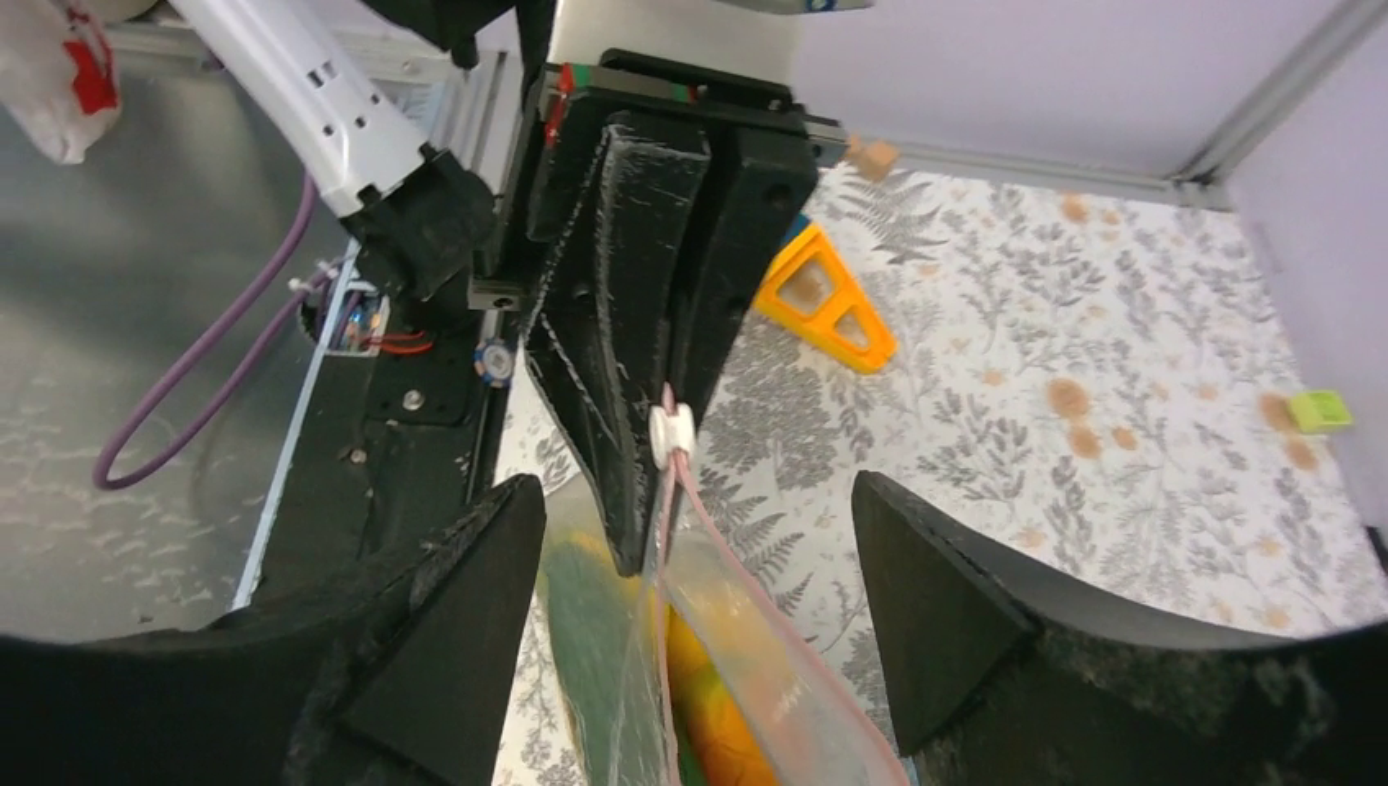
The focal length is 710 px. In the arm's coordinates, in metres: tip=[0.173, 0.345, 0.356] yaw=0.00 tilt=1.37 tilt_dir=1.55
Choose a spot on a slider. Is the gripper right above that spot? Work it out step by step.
Slider: pixel (670, 434)
Where the gripper would land: (677, 548)
Error right in the picture: about -0.005 m
Error up in the picture: about 0.022 m
Picture right, in the arm's axes = (cos(yaw), sin(yaw)) = (cos(0.00), sin(0.00)) = (1.000, 0.000)
Picture up, in the arm's axes = (-sin(yaw), cos(yaw)) = (0.000, 1.000)
Move = error right * picture right + error up * picture up = -0.005 * (1.000, 0.000) + 0.022 * (0.000, 1.000) = (-0.005, 0.022) m
Goal = tip + move = (0.173, 0.345) + (-0.005, 0.022) = (0.168, 0.367) m
Distance to move = sqrt((-0.005)^2 + 0.022^2) = 0.023 m
Lined up (within 0.02 m)? 0.023 >= 0.02, so no
